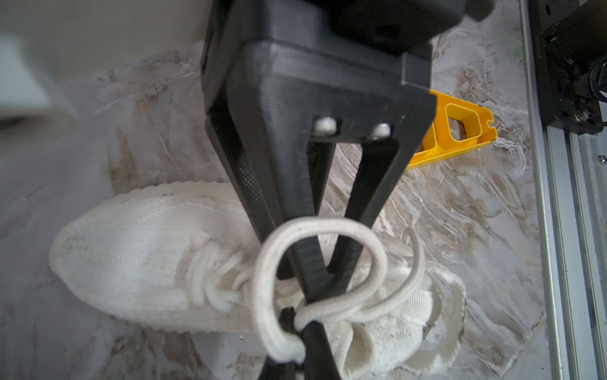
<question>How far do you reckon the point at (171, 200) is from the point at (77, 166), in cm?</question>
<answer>10.6cm.</answer>
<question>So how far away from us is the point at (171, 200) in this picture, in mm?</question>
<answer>122mm.</answer>
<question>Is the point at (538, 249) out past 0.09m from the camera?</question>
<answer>Yes.</answer>
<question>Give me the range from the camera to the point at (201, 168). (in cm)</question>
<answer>17.6cm.</answer>
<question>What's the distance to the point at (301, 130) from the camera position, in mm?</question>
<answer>56mm.</answer>
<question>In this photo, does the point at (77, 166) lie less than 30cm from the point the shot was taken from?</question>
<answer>Yes.</answer>
